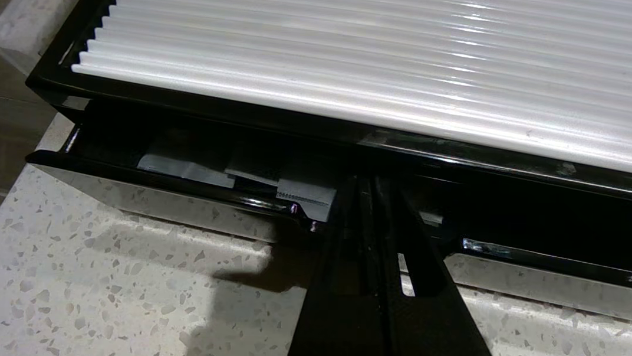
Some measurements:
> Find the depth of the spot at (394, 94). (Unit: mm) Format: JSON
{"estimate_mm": 106}
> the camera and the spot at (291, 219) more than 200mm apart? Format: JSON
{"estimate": false}
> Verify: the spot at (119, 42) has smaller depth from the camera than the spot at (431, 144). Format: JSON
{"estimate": false}
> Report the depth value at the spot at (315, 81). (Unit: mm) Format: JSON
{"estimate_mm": 110}
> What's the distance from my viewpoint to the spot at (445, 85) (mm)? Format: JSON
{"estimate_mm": 106}
